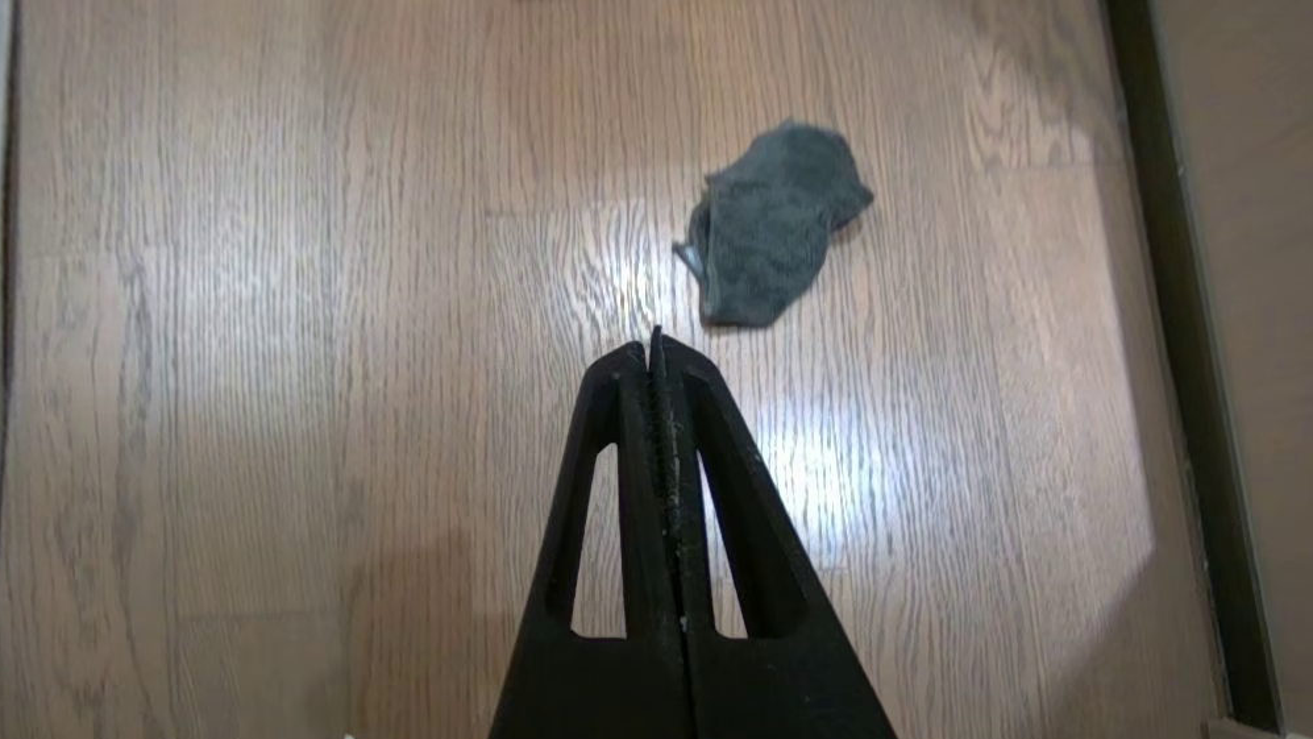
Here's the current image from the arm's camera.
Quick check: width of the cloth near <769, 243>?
10.5 cm
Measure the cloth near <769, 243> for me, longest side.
16.3 cm
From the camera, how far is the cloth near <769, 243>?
60.8 cm
